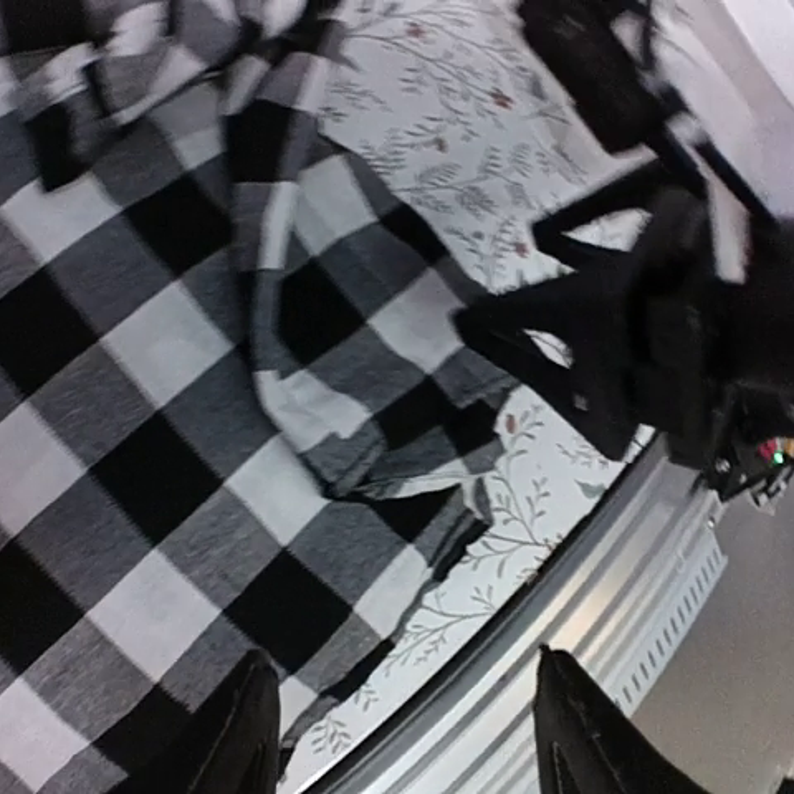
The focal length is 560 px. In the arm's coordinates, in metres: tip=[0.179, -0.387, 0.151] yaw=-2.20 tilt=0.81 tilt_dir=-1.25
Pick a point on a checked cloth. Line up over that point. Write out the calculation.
Checked cloth: at (187, 406)
Going straight down, the gripper lands at: (225, 574)
Error right in the picture ~ -0.017 m
Error up in the picture ~ 0.068 m
Picture right, in the arm's axes = (cos(yaw), sin(yaw)) = (cos(-2.20), sin(-2.20)) = (-0.589, -0.808)
Picture up, in the arm's axes = (-sin(yaw), cos(yaw)) = (0.808, -0.589)
Move = error right * picture right + error up * picture up = -0.017 * (-0.589, -0.808) + 0.068 * (0.808, -0.589) = (0.065, -0.026) m
Target = tip + move = (0.179, -0.387) + (0.065, -0.026) = (0.244, -0.413) m
Length of the move = sqrt(0.065**2 + (-0.026)**2) = 0.070 m
Lined up already (within 0.02 m)? 0.070 >= 0.02, so no
